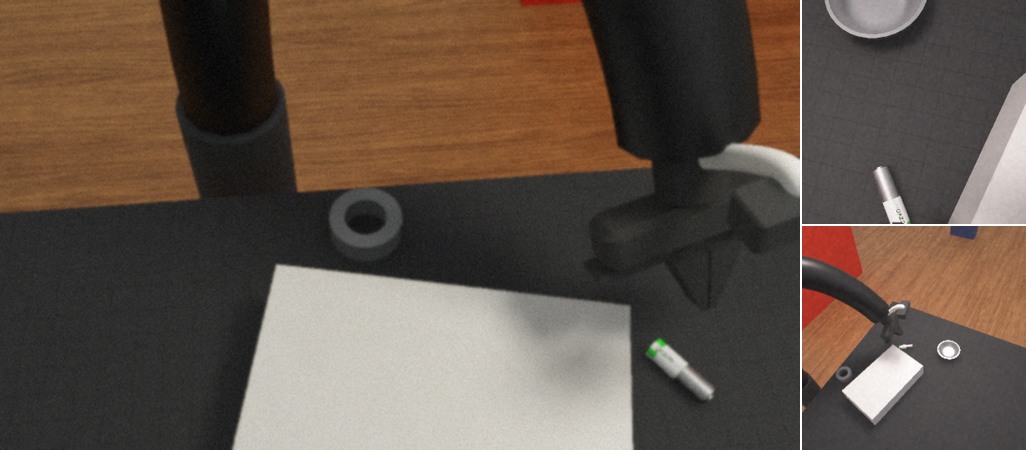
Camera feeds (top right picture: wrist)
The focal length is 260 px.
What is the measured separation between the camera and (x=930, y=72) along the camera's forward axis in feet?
0.744

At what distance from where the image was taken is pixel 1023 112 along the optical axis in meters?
0.164

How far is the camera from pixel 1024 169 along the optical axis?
0.155 meters

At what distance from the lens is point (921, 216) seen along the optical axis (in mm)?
195

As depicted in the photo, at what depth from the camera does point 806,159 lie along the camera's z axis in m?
0.201

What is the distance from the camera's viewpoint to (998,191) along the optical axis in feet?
0.494

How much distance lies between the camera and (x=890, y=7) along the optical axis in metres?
0.237

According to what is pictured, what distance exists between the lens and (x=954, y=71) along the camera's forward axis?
0.228 m

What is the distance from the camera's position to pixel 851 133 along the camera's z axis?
20.9 cm
